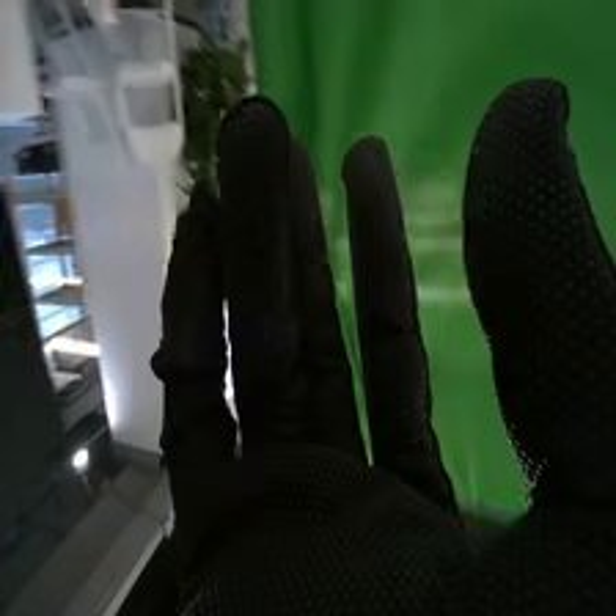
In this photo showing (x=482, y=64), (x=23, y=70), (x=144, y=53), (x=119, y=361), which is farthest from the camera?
(x=119, y=361)

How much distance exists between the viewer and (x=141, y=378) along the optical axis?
9.807 feet

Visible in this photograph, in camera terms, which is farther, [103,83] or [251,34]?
[103,83]

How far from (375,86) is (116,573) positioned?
2767 millimetres

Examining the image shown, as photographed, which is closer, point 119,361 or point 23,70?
point 23,70

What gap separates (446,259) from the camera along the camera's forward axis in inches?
45.65

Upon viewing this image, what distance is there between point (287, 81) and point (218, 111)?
1.59 metres

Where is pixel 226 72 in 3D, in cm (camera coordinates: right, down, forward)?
(-69.4, -108.2, 255.4)

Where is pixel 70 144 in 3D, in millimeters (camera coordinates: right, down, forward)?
(-2166, -817, 2767)

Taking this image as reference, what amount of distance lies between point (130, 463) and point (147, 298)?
109.4 centimetres

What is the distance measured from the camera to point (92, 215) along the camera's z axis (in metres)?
2.83

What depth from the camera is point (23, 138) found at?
3.47 m

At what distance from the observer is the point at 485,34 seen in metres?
1.01

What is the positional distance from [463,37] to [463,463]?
2.974ft

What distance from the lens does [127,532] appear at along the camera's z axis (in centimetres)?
268.8

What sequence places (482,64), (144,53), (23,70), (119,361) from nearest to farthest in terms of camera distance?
(482,64) → (23,70) → (144,53) → (119,361)

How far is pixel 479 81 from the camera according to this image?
3.385ft

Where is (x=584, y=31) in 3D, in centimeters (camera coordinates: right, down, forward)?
(82.2, -46.4, 92.9)

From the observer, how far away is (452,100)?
1070 millimetres

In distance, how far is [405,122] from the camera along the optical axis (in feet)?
3.72

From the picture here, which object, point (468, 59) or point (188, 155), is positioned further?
point (188, 155)

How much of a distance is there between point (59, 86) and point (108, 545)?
2.16 m

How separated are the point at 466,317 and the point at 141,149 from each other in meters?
2.47
